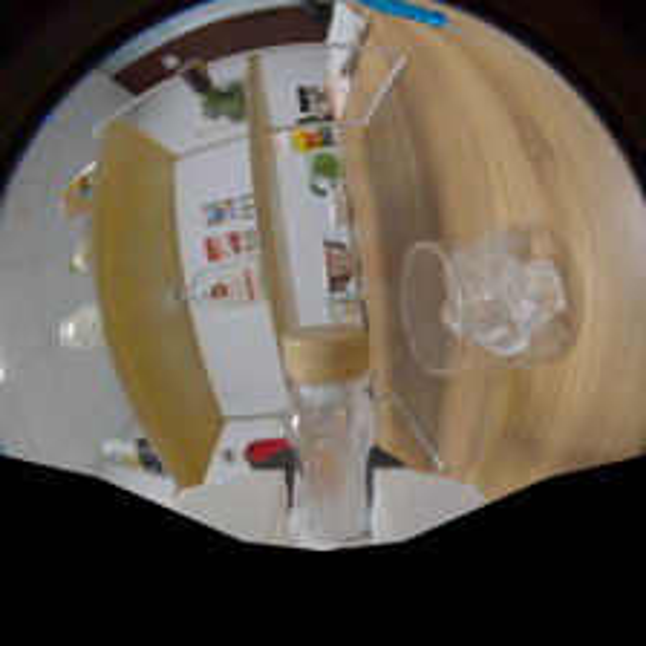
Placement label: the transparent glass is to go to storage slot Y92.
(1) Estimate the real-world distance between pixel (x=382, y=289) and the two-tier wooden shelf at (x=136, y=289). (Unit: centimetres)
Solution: It comes to 37.9cm.
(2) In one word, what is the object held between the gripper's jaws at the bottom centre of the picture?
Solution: Bottle
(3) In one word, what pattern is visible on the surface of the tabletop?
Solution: Woodgrain
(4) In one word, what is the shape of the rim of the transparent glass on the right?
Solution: Circular
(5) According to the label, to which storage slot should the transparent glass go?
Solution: Storage slot Y92
